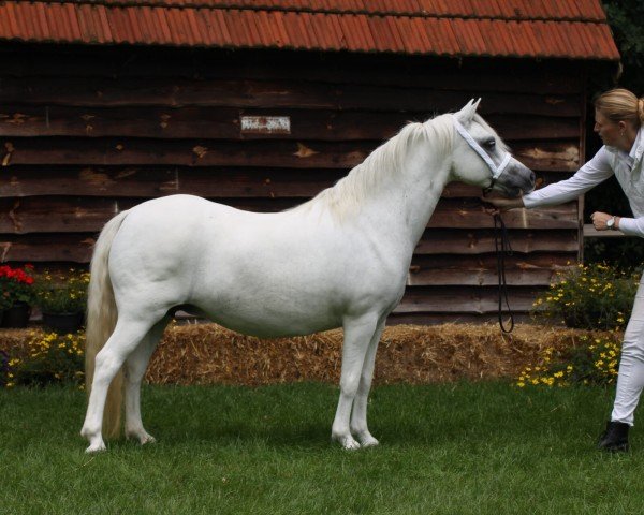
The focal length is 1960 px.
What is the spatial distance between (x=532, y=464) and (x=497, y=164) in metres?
1.85

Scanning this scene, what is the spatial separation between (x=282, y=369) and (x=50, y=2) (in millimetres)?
3548

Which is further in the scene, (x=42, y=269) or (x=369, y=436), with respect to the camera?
(x=42, y=269)

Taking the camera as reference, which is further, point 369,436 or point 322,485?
point 369,436

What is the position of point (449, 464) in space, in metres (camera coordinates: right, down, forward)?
(0.70, 1.14, 10.84)

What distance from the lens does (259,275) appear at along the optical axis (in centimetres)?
1119

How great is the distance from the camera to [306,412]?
13.5 m

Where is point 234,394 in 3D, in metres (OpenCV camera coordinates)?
(-0.67, 1.04, 14.93)

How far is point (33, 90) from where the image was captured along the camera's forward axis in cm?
1614

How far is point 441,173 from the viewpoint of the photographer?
11647mm

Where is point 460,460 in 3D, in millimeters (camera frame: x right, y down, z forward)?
(778, 1139, 10953)

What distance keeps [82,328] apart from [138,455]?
5.19 m

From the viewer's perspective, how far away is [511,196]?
11.8 m

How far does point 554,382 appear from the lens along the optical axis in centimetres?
1589

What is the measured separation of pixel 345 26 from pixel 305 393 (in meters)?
3.56

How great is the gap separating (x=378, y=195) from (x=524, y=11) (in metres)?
6.76

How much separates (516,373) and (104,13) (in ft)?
15.0

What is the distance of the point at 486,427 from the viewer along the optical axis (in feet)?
42.1

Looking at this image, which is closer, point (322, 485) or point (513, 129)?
point (322, 485)

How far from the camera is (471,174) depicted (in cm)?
1161

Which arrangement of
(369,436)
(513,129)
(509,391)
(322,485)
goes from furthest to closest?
(513,129)
(509,391)
(369,436)
(322,485)

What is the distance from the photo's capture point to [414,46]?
16773mm

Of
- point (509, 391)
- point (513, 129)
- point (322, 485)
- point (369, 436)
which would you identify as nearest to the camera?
point (322, 485)
